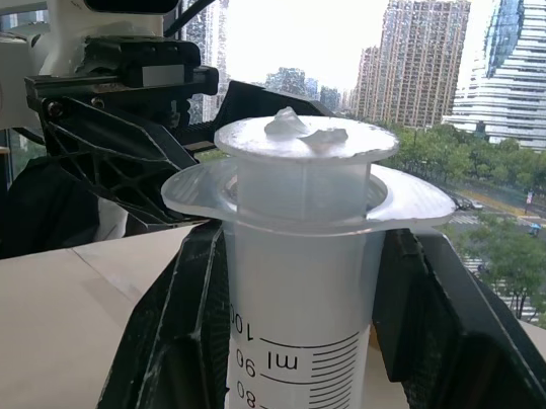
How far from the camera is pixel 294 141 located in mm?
77

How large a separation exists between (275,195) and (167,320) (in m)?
0.030

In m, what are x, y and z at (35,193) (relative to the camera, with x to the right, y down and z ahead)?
(-0.513, -0.023, 0.845)

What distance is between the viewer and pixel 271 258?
81 millimetres

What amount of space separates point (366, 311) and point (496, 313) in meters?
0.031

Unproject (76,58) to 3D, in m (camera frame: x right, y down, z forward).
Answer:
(-0.073, -0.055, 0.146)

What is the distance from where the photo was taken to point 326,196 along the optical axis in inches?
2.99

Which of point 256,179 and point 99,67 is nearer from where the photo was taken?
point 256,179

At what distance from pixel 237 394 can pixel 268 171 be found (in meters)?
0.056

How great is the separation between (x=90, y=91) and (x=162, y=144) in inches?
1.84

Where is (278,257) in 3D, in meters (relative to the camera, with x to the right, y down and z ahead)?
(0.001, 0.011, 0.080)

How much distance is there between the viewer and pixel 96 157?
0.109 m

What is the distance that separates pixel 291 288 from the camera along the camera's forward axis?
0.082m

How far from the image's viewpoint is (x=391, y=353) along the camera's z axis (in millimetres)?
80

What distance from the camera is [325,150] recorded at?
0.241 feet

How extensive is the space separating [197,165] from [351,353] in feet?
0.182

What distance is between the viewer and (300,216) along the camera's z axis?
7.7 cm

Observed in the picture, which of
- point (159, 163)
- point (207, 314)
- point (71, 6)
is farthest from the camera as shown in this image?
point (71, 6)

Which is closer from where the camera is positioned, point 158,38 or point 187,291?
point 187,291

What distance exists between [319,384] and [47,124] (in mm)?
105

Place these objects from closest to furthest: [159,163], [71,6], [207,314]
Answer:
[207,314] → [159,163] → [71,6]

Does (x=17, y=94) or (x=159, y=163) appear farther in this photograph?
(x=17, y=94)

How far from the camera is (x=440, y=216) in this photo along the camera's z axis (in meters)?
0.074
